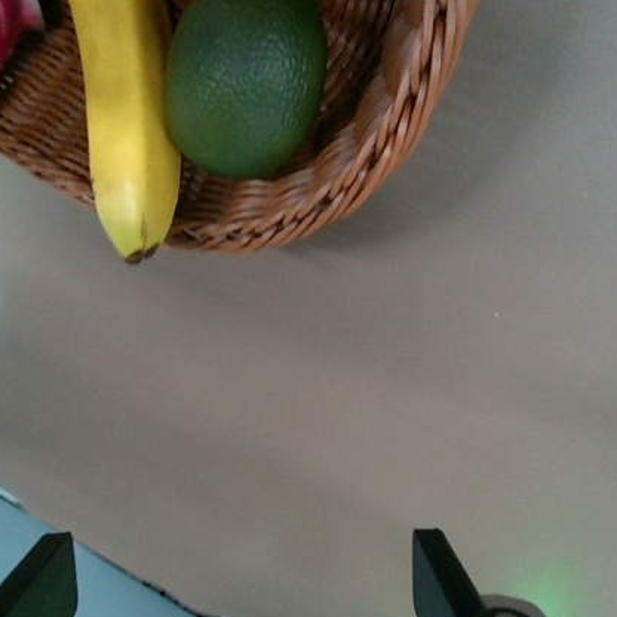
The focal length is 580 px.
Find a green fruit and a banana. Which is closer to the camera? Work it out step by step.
Green fruit: at (246, 55), depth: about 21.1 cm
Banana: at (119, 11), depth: about 23.5 cm
Depths: 21.1 < 23.5
Answer: green fruit
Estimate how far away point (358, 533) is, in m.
0.455
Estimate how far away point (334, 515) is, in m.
0.453
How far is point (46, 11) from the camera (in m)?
0.289
